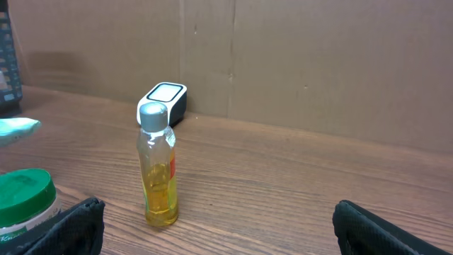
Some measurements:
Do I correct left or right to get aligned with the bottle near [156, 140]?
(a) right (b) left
(b) left
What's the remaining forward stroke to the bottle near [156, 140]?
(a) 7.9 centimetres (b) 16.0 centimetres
(b) 16.0 centimetres
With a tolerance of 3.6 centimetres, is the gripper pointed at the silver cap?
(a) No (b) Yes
(a) No
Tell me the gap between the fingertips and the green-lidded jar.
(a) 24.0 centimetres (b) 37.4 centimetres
(a) 24.0 centimetres
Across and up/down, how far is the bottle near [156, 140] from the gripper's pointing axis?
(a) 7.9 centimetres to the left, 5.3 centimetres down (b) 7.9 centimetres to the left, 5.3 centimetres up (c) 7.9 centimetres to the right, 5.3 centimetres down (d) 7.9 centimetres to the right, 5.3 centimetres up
(a) 7.9 centimetres to the left, 5.3 centimetres down
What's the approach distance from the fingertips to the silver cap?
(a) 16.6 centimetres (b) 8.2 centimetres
(a) 16.6 centimetres
